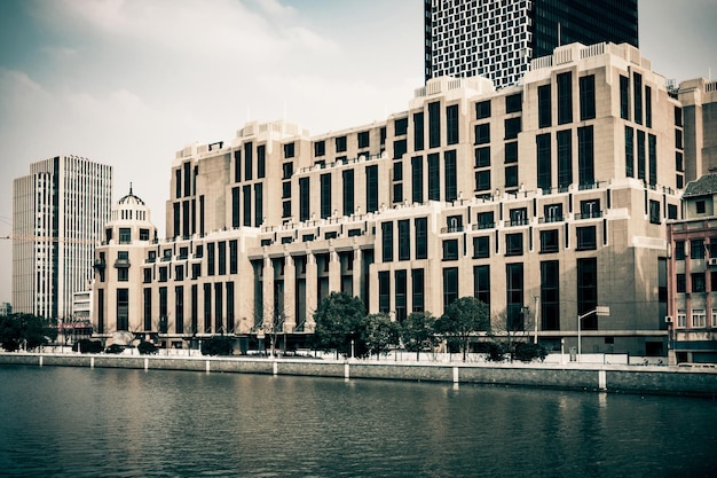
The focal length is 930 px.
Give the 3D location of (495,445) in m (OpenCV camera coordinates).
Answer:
(10.41, 15.68, 70.38)

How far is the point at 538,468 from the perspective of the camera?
62.0 metres

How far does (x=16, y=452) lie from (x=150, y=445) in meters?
9.80

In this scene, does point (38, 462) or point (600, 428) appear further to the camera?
point (600, 428)

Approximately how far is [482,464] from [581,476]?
6.88 meters

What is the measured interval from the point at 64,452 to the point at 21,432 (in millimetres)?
12213

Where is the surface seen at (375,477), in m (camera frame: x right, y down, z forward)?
(1.07, 15.29, 59.38)

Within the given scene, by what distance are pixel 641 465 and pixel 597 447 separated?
6845 millimetres

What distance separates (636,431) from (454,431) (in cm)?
1478

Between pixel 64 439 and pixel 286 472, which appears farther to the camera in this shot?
pixel 64 439

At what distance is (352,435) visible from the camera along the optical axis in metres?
76.6

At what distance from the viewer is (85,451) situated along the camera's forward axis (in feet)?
226

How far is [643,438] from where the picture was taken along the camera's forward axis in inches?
2844

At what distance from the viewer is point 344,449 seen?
69375 millimetres

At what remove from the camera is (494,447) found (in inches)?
2736

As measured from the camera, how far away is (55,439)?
7450cm

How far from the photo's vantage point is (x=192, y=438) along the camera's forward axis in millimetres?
75312

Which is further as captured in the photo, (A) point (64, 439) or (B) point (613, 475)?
(A) point (64, 439)

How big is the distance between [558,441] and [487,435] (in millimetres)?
6095

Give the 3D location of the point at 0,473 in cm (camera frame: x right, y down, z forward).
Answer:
(-2346, 1539, 6062)

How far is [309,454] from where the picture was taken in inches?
2660
